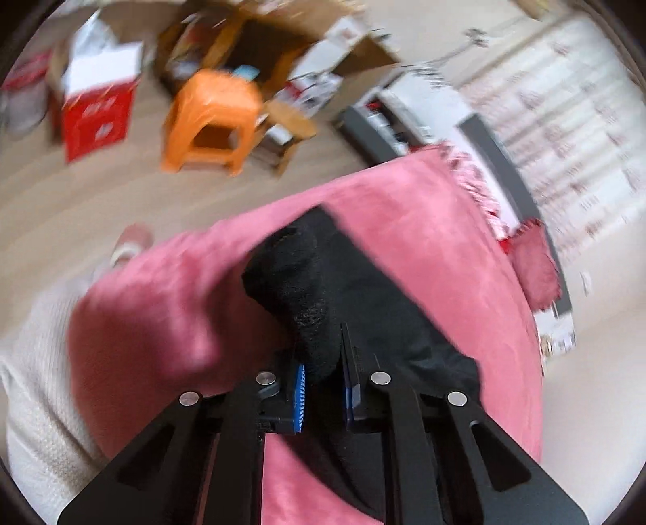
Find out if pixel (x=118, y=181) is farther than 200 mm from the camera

Yep

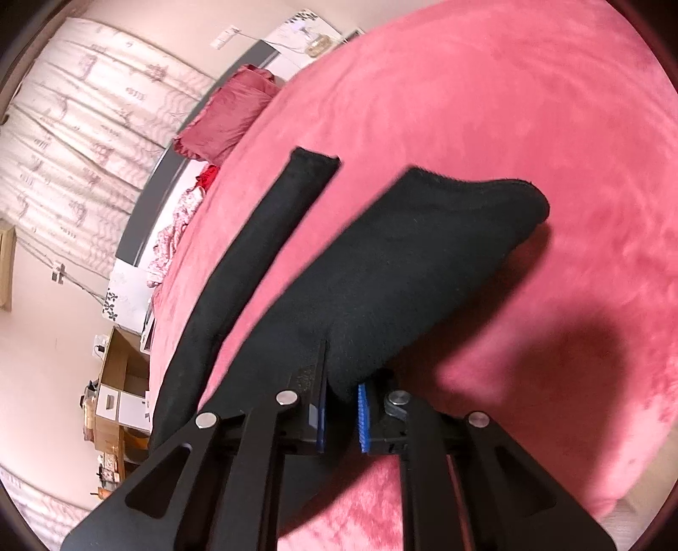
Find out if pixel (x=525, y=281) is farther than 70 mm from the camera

Yep

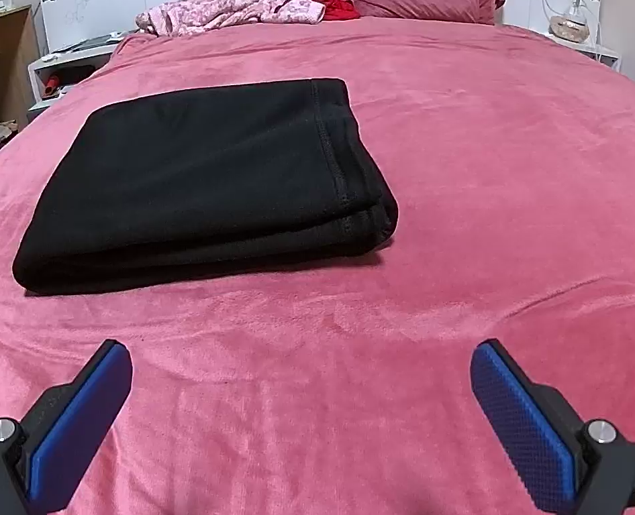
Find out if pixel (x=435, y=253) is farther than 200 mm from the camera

Yep

